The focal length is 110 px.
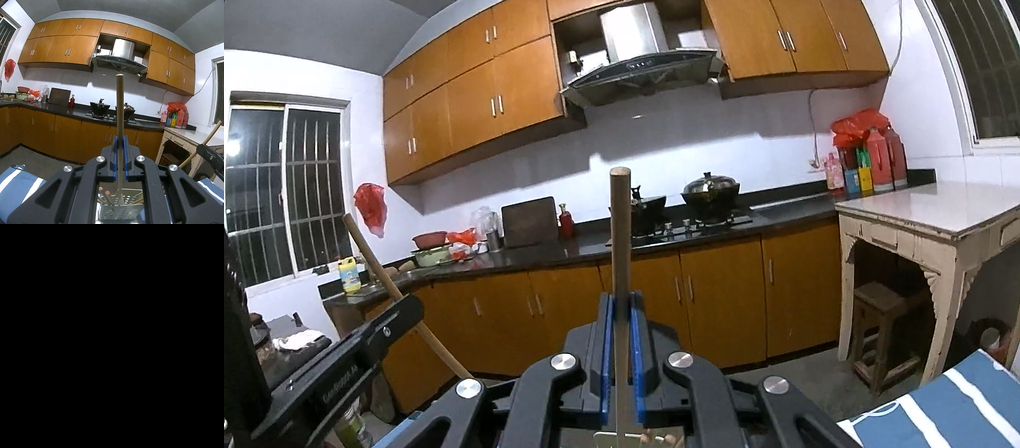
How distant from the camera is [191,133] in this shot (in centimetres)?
112.6

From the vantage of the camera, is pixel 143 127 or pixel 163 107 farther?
pixel 163 107

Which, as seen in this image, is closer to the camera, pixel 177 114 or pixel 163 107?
pixel 177 114

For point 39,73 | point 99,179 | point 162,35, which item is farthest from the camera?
point 39,73

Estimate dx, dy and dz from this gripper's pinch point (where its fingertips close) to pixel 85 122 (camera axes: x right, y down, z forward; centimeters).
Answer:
(-35.7, 10.1, 121.1)

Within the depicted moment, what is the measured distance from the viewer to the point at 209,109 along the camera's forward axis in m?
1.229

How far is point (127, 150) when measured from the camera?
0.092m

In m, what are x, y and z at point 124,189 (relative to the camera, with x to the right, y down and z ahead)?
(0.031, 0.234, 0.254)

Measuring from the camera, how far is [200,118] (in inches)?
56.17

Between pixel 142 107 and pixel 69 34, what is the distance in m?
1.933

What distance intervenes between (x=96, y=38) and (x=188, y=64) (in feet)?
5.936

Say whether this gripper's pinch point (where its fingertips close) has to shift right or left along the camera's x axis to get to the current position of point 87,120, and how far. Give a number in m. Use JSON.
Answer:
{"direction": "left", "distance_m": 0.330}

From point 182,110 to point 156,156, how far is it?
97.4 centimetres

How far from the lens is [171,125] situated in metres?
1.800

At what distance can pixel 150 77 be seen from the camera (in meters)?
1.545

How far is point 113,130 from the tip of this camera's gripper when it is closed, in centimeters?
126.8

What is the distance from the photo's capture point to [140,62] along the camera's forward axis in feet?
6.150

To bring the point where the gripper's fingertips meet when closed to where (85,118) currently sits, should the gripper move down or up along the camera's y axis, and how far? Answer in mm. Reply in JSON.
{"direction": "down", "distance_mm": 51}

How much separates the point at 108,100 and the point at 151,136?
3.154ft

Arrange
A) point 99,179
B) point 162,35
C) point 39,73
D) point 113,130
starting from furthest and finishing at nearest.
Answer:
1. point 39,73
2. point 162,35
3. point 113,130
4. point 99,179

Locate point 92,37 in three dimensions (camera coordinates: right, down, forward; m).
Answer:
(-0.337, -1.209, 1.405)

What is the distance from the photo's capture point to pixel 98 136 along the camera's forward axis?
1374mm

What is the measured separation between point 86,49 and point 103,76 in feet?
2.025

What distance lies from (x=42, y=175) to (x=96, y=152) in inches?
33.49

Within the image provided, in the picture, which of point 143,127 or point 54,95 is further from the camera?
point 54,95

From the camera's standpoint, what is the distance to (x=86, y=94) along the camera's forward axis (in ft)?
6.112

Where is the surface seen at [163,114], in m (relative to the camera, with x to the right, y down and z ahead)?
(1.007, 0.056, 1.921)
